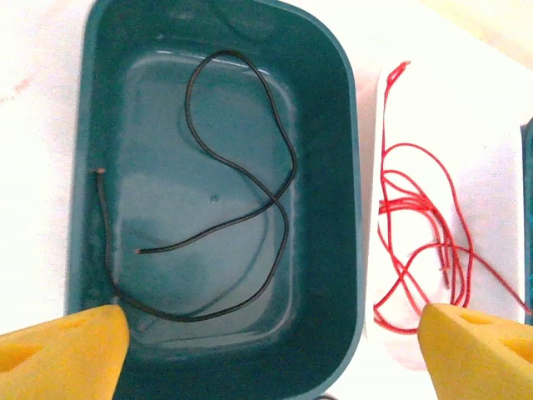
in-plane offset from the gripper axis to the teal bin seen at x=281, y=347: 0.8 centimeters to the right, 12.1 centimeters down
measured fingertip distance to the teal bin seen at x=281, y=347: 15.3 centimeters
